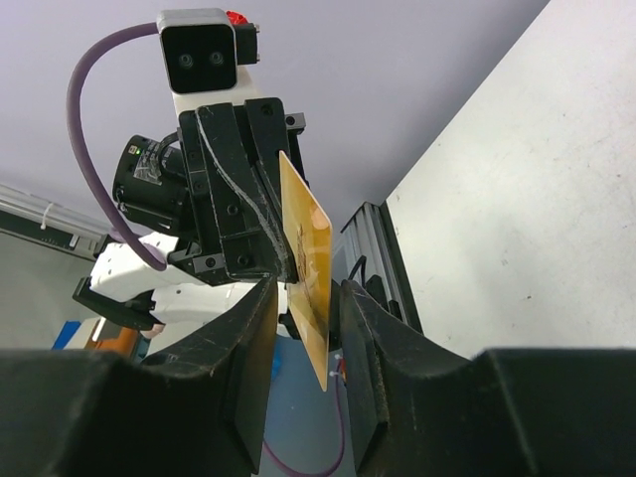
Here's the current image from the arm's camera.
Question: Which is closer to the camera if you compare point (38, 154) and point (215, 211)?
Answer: Point (215, 211)

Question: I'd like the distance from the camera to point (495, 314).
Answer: Roughly 408 millimeters

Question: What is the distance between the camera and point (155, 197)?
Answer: Roughly 297 millimeters

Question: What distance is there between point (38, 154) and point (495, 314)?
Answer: Roughly 765 millimeters

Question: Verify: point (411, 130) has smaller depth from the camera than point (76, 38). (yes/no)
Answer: No

